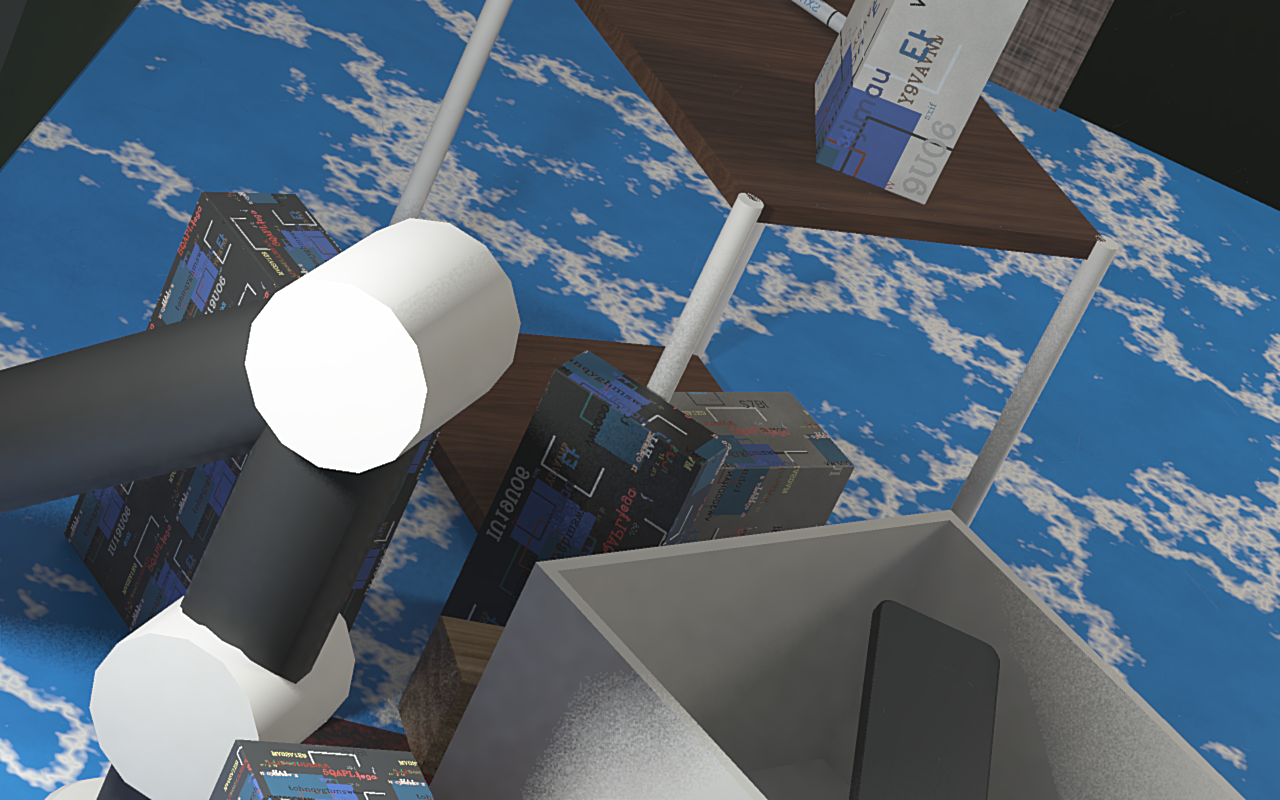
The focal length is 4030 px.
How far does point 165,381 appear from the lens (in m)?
1.751

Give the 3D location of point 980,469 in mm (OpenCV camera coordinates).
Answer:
(192, 39, 2270)

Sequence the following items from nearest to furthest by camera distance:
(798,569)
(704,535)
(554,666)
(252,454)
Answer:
(252,454) < (554,666) < (798,569) < (704,535)

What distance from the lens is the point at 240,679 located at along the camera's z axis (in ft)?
5.737

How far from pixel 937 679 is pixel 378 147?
28.27 inches

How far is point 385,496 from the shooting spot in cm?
173.1

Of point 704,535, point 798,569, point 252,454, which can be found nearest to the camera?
point 252,454

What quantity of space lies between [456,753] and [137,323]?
44.0cm

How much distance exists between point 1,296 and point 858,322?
0.645 m

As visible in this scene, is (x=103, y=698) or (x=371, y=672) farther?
(x=371, y=672)

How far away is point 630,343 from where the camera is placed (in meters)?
2.496

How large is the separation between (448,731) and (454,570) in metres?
0.201

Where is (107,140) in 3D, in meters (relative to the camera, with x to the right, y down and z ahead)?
(-0.327, -0.159, 2.473)

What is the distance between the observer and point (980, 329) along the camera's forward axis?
2.739 m

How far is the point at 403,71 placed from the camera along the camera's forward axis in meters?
2.715

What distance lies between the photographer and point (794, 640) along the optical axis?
2.108 metres

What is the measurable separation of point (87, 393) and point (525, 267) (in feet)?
2.606

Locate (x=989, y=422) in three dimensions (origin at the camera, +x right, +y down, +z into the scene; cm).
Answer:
(22.8, 1.5, 263.0)

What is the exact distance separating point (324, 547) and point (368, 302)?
130mm

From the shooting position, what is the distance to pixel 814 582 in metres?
2.084

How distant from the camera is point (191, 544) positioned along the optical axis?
200.9cm

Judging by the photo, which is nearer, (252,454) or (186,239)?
(252,454)

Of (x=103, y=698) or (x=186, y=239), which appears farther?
(x=186, y=239)
